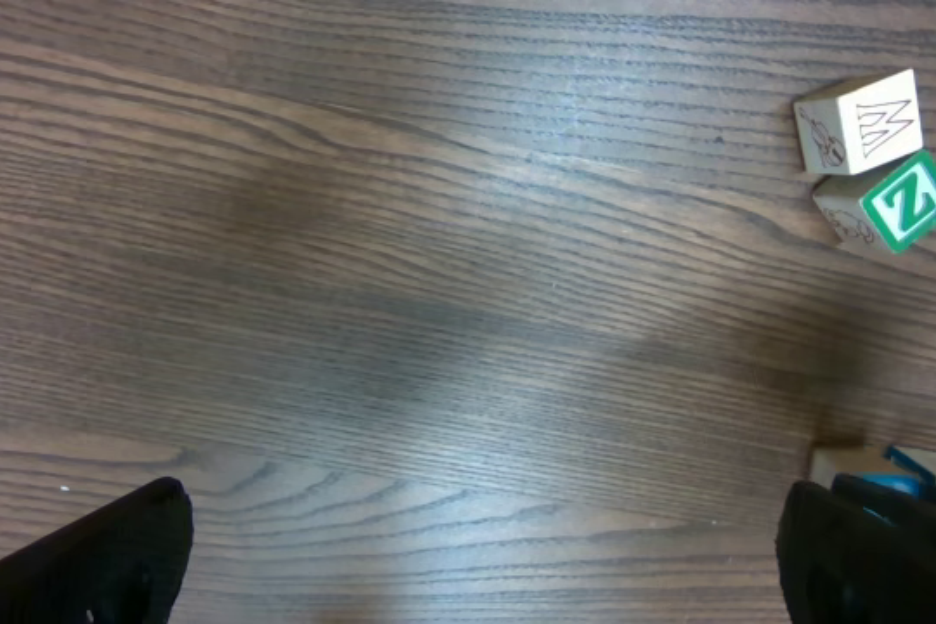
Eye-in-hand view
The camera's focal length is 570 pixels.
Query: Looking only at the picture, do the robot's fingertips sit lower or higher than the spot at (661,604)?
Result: Higher.
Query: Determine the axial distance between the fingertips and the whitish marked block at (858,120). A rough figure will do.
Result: 15 cm.
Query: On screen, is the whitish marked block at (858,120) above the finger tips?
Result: Yes.
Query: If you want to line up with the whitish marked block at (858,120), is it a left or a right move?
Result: Right.
